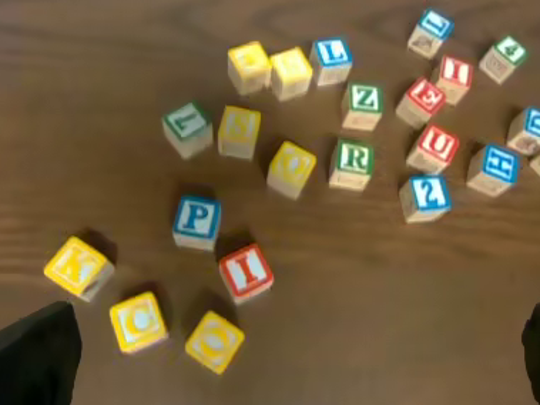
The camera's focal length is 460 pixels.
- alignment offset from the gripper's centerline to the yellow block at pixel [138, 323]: left by 104 mm; down by 154 mm
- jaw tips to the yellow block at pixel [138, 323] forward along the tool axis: 156 mm
